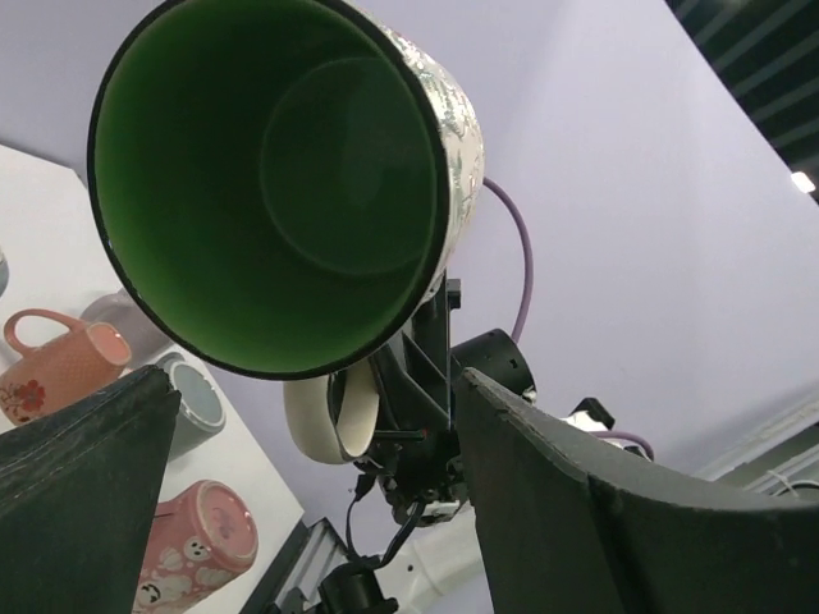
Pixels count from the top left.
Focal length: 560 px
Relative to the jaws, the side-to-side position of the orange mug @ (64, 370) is 23.2 cm left.
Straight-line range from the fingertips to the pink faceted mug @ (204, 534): 34.0 cm.
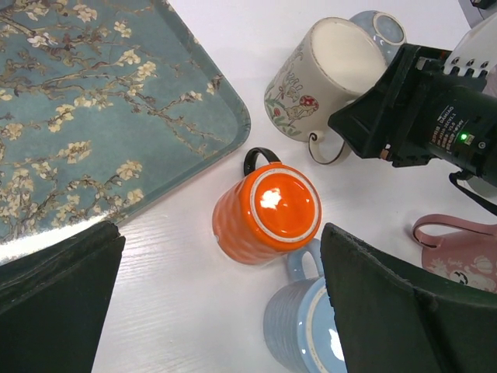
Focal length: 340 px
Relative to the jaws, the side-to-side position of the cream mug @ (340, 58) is 11.8 cm right.
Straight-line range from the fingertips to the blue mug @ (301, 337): 17.5 cm.
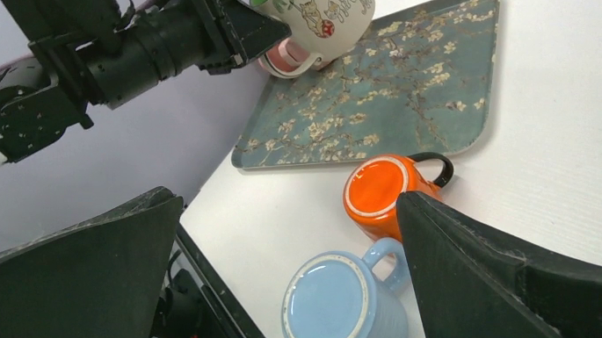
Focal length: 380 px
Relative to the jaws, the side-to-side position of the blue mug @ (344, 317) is 4.6 cm right.
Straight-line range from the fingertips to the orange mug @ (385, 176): 25.3 cm.
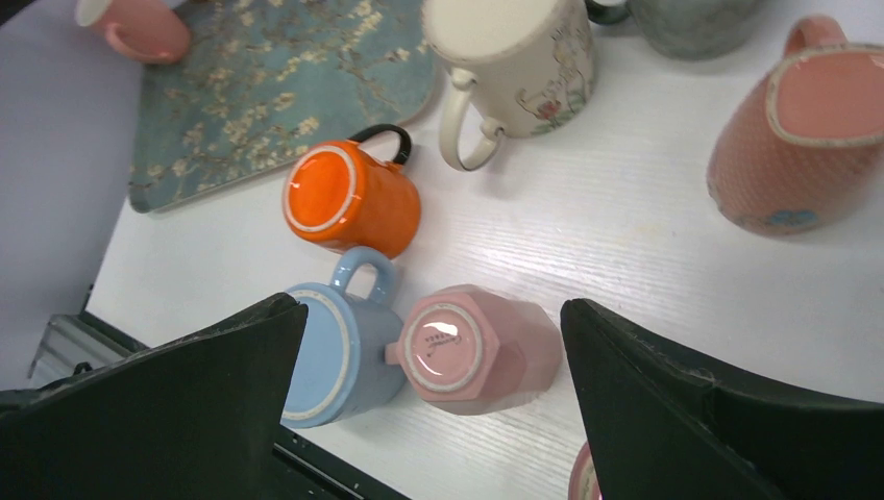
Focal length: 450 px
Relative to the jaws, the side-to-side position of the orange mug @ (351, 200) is 6.1 cm left.
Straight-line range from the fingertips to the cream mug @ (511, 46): 18.8 cm.
